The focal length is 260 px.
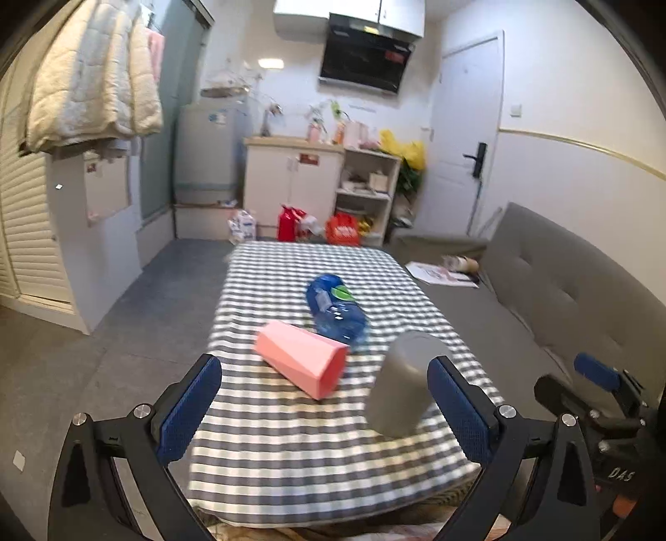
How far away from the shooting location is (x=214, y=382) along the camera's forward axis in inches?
3.86

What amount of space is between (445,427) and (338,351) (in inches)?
6.45

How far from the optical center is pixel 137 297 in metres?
1.124

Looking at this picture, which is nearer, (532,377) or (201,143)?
(532,377)

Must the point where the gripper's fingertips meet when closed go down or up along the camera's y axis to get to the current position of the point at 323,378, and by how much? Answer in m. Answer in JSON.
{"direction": "down", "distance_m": 0.058}

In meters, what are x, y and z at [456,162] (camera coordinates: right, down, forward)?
(0.993, -0.921, 1.580)

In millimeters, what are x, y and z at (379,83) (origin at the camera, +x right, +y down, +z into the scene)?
(490, -1776, 1701)

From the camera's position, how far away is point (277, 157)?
5.677 feet

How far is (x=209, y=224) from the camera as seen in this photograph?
1837 millimetres

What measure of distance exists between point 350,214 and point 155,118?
1672 millimetres

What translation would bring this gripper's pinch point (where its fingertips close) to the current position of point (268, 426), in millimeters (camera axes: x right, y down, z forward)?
(-57, 110, 99)

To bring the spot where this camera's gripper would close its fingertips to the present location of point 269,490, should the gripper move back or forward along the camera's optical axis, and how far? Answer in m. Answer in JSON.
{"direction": "forward", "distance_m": 0.039}

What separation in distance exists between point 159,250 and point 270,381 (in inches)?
69.88

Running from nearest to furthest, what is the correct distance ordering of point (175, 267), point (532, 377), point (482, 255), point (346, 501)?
point (346, 501), point (532, 377), point (482, 255), point (175, 267)

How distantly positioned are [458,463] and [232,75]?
8.814 feet

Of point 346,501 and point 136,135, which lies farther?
point 136,135

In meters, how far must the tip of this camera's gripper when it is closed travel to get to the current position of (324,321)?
0.188

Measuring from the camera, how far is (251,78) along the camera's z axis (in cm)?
165.8

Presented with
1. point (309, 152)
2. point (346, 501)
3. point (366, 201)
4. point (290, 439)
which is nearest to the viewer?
point (346, 501)

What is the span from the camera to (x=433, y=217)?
1.940 meters

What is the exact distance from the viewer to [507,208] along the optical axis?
40.60 inches

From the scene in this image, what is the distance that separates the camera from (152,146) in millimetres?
1219

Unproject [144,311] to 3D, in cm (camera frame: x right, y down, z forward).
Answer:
(-89.6, 13.2, 104.9)

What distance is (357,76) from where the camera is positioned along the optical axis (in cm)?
166.5

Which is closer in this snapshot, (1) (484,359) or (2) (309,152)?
(1) (484,359)

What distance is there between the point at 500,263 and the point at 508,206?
0.311m

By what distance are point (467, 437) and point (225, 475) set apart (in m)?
0.212
